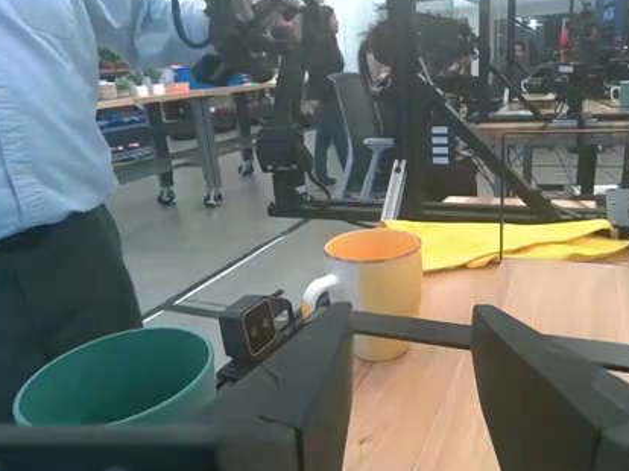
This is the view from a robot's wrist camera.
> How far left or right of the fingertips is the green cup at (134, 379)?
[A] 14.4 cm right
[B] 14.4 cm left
[B] 14.4 cm left
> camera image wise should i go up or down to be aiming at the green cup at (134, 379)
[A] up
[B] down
[B] down
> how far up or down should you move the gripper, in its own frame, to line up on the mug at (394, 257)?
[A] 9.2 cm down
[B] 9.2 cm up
[A] 9.2 cm down
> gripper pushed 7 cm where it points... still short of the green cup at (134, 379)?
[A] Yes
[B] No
[A] Yes
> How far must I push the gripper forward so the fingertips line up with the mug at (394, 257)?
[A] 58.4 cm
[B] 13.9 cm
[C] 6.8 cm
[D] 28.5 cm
[D] 28.5 cm
